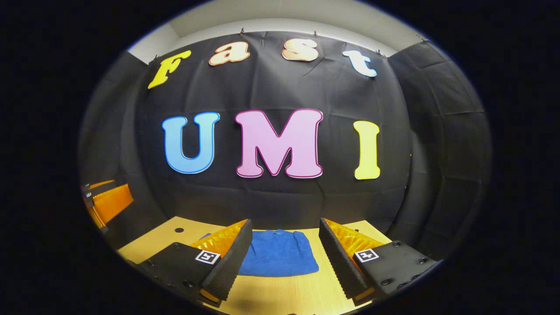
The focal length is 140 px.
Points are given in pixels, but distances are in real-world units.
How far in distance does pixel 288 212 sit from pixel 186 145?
58.1 centimetres

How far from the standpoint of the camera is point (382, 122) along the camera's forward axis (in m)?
0.592

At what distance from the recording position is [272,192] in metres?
0.570

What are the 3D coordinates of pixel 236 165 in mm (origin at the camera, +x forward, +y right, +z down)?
(557, -184, 20)

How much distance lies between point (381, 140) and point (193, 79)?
1062 mm

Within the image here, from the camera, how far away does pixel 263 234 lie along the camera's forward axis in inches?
21.66

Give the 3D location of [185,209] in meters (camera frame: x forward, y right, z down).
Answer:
(0.572, -0.507, 0.293)

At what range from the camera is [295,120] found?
55.2 centimetres

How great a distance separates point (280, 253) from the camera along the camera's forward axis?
40.7 centimetres

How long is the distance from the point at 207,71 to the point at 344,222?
1168 millimetres

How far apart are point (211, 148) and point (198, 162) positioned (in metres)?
0.091

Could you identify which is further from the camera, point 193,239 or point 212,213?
point 212,213

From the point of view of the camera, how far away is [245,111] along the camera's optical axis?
1.802 ft

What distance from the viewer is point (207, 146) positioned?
542 millimetres

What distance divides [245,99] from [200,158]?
1.170ft

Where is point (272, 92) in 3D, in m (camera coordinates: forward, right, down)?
(0.553, -0.039, -0.341)

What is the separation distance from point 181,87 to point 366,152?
1.025 meters

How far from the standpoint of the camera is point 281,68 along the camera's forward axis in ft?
1.821

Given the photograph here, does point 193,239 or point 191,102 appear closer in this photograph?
point 193,239

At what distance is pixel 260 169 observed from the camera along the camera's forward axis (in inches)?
21.91
